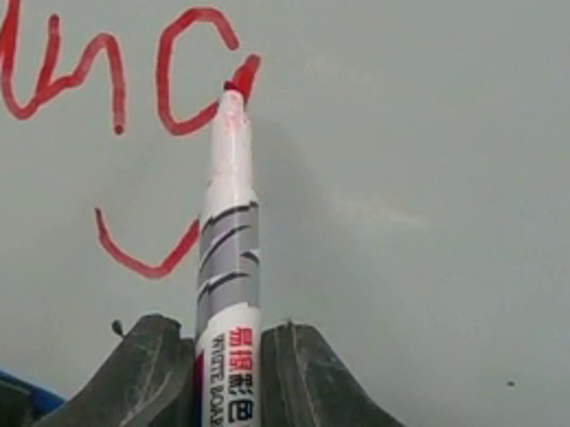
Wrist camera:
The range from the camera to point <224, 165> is 0.169 m.
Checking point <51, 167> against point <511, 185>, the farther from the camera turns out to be point <51, 167>.
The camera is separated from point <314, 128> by 0.204 m.
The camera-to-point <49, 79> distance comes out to 0.223 m.
